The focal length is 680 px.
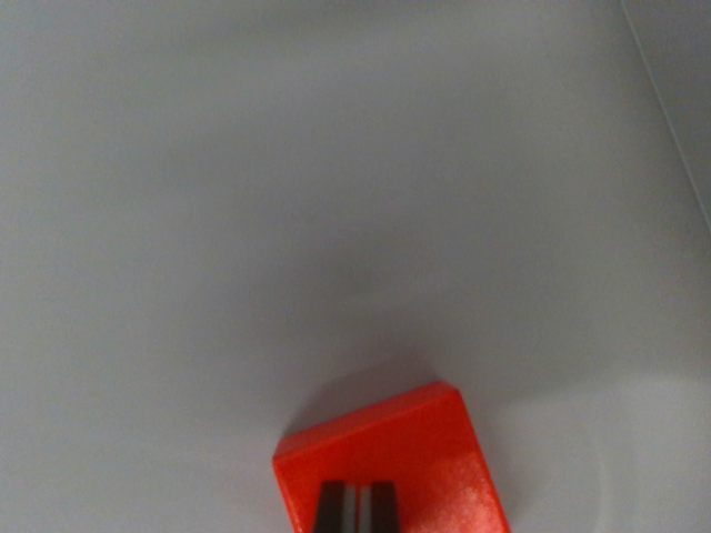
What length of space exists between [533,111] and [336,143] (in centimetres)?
5.2

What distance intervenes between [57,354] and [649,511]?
0.509ft

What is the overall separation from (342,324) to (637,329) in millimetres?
77

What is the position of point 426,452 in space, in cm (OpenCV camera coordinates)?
(1.5, 4.0, 15.2)

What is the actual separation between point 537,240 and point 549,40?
0.052 metres

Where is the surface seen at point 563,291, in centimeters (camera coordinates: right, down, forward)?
(5.3, 0.5, 17.7)

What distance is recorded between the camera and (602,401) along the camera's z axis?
177mm

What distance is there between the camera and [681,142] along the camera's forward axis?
7.00 inches

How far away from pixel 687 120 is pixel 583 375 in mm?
70

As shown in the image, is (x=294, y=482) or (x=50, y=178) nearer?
(x=294, y=482)

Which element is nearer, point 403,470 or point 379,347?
point 403,470

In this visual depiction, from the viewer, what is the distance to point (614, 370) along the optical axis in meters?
0.178

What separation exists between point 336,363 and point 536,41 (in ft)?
0.324

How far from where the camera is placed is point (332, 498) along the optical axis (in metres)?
0.138

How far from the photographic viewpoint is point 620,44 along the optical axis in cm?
17.9

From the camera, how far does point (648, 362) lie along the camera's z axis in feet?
0.585

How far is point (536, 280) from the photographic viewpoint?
177mm

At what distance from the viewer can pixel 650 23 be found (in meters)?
0.175

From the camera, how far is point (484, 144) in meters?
0.177

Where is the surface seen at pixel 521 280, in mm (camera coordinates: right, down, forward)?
(42, 2, 177)

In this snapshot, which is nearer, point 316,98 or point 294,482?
point 294,482
